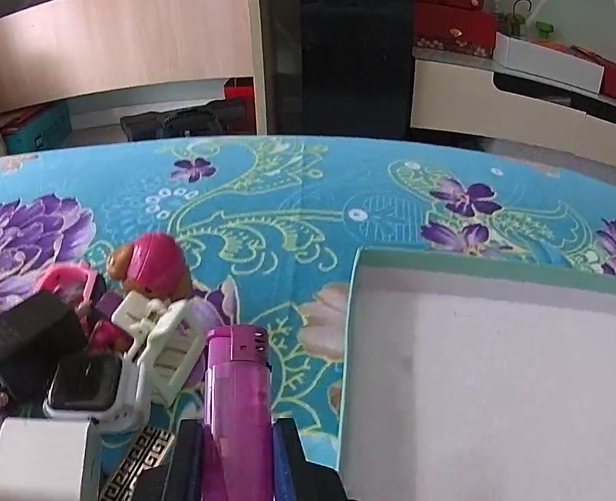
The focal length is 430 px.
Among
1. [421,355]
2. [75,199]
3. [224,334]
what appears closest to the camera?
[224,334]

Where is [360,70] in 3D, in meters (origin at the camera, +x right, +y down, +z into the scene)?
(0.169, -0.531, 1.191)

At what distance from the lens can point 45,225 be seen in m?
0.330

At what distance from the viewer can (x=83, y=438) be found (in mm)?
141

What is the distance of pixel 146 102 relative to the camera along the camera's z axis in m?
1.567

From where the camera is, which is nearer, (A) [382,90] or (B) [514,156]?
(A) [382,90]

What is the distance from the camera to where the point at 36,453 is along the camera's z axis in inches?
5.15

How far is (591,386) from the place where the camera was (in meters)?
0.214

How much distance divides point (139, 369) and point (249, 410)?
86 millimetres

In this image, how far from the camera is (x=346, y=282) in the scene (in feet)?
0.926

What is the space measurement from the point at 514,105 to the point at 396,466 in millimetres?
1361

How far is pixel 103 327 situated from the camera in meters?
0.206

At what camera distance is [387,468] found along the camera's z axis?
179 mm

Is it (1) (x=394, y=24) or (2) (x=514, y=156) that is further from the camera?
(2) (x=514, y=156)

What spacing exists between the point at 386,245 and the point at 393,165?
4.65 inches

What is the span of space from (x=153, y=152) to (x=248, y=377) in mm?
358

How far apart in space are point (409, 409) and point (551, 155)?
4.916 feet

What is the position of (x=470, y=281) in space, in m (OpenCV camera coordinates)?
(0.106, 0.017, 0.265)

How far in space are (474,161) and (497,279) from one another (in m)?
0.192

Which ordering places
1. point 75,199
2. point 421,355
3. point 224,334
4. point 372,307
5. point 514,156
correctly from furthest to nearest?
point 514,156, point 75,199, point 372,307, point 421,355, point 224,334

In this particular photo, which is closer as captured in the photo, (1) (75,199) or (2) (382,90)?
(1) (75,199)

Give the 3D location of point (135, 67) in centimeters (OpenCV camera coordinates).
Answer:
(-56.4, -66.2, 132.6)

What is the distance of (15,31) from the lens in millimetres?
1164
